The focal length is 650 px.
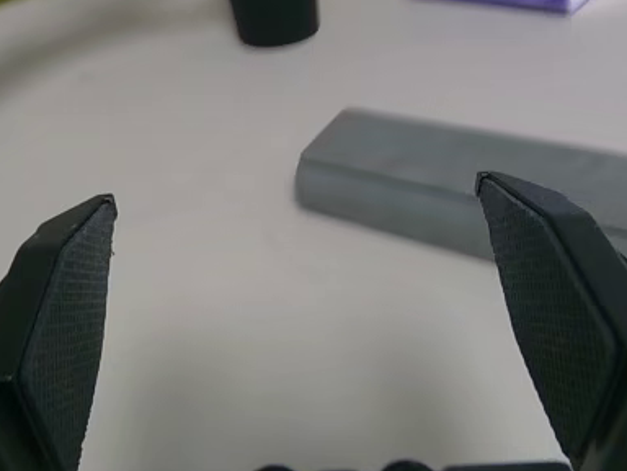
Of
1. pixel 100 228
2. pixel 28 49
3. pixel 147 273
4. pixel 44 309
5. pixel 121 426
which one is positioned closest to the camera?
pixel 44 309

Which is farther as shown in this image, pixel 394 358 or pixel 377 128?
pixel 377 128

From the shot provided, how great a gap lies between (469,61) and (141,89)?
0.214m

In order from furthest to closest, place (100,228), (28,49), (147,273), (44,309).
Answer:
(28,49) → (147,273) → (100,228) → (44,309)

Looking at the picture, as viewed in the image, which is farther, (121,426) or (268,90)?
(268,90)

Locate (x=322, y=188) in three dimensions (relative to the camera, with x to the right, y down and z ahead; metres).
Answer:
(0.004, -0.022, 0.294)

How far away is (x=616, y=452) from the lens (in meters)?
0.092

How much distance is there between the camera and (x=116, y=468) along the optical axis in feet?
0.700

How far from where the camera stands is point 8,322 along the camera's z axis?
8.6 centimetres

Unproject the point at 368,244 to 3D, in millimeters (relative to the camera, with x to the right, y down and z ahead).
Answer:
(23, 3, 283)

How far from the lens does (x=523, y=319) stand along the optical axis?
115 millimetres

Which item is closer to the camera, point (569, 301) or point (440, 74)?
point (569, 301)

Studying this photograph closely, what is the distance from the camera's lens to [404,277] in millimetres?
266

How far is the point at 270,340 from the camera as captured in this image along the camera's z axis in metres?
0.248

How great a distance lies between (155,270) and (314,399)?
3.88 inches

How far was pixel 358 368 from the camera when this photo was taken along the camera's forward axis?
0.770 feet

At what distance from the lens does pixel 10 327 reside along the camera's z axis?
85mm

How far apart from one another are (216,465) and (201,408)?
0.023 meters

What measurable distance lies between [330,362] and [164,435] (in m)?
0.063

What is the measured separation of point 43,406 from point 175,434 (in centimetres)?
14.4

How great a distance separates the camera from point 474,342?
0.780 feet

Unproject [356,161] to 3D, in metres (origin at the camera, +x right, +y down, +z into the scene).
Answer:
(0.019, -0.033, 0.286)

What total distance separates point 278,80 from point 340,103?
55 millimetres
